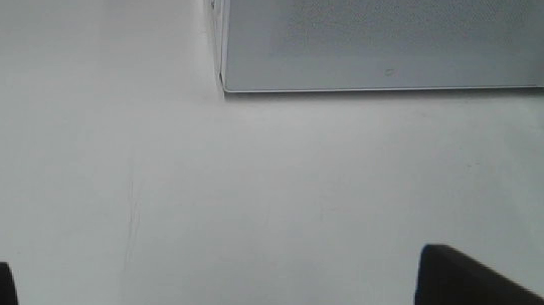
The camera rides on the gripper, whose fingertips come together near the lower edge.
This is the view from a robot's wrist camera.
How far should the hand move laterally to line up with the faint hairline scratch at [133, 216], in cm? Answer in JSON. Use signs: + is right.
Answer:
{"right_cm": -7.2}
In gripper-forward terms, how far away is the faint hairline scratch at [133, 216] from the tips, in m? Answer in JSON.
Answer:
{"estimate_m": 0.288}
